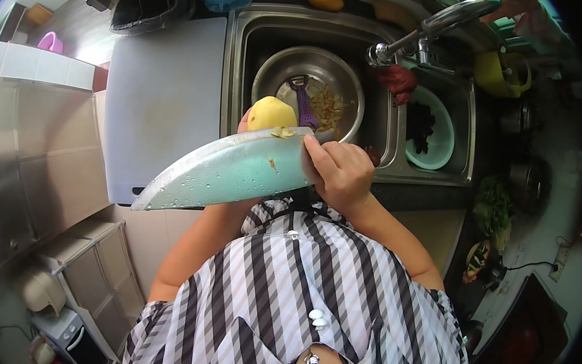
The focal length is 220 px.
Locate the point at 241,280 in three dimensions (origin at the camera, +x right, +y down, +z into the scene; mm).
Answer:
(-45, 91, 183)

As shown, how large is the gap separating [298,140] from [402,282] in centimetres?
21.1

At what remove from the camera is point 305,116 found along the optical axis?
0.669 meters

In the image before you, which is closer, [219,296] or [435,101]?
[219,296]

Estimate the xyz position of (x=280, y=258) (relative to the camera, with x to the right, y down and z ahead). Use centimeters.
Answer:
(-1.0, 7.4, 20.2)

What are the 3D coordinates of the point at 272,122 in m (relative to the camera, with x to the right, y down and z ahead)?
(-0.022, -0.074, 0.264)

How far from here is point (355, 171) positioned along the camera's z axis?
26.6 cm

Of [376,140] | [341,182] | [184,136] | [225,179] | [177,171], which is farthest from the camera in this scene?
[376,140]

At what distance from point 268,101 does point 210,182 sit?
12.8cm

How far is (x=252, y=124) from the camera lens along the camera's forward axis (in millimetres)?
271

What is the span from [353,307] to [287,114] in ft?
0.770

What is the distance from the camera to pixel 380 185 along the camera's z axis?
524mm

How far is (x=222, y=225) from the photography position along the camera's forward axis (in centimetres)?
28.3

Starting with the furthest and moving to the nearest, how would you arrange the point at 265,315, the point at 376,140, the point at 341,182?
the point at 376,140
the point at 341,182
the point at 265,315

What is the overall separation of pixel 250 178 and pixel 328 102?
1.829 feet

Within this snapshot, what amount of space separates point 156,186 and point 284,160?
0.145m

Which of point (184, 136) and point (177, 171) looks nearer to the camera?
point (177, 171)

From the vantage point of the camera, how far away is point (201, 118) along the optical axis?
16.42 inches

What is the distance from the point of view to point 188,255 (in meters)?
0.273

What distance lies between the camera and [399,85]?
1.548 feet

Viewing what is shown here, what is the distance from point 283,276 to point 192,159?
0.145m

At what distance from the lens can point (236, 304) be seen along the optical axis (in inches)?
6.58

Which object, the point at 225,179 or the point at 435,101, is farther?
the point at 435,101
